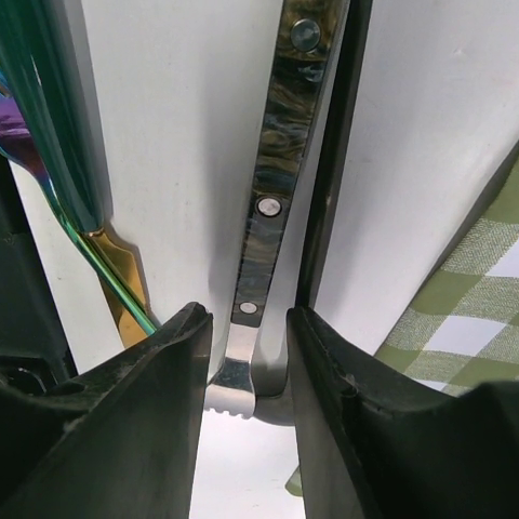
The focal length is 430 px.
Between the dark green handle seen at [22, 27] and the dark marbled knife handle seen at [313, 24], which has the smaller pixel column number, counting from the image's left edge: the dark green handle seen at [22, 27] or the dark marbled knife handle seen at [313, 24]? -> the dark green handle
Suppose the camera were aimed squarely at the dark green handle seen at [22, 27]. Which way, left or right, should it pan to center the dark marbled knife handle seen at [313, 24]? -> right
